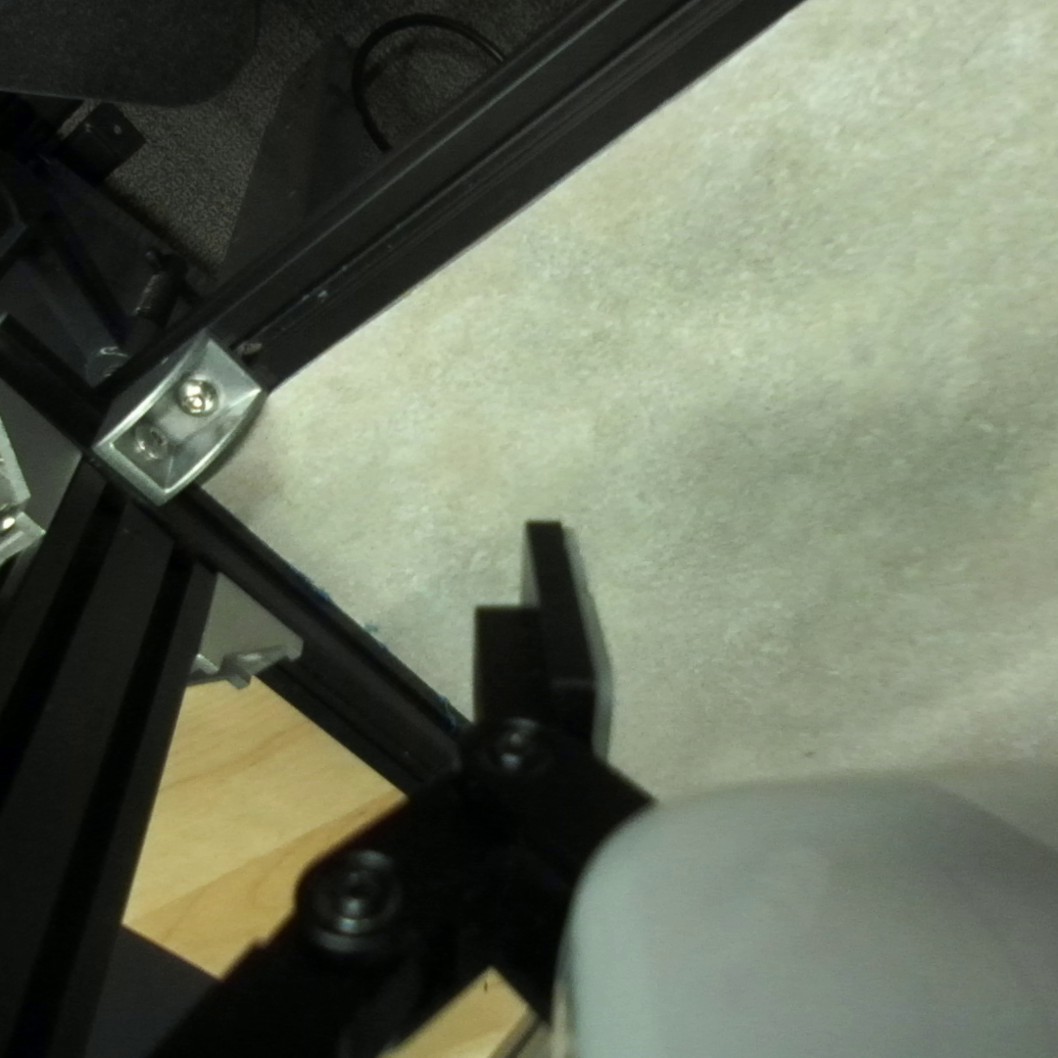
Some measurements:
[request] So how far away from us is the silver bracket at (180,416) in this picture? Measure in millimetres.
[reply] 226 mm
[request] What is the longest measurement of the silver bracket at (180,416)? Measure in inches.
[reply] 1.4 in
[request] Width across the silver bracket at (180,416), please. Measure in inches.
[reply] 0.9 in
